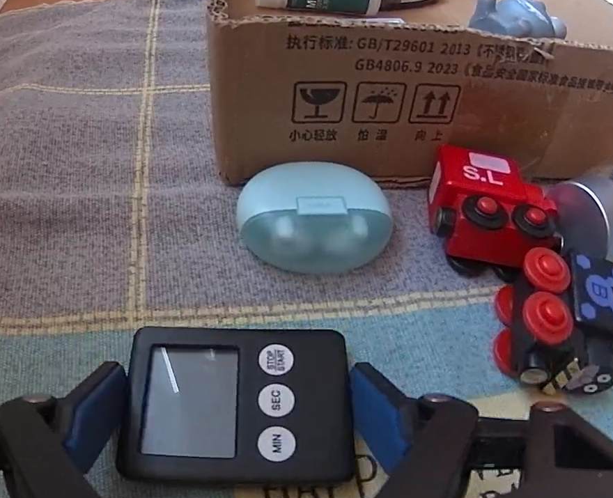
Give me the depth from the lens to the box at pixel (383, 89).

19.2 centimetres

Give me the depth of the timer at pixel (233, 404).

14.5 centimetres

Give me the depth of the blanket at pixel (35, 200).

19.2 centimetres

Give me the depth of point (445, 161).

20.6 centimetres

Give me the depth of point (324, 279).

19.3 centimetres

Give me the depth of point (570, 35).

31.7 centimetres

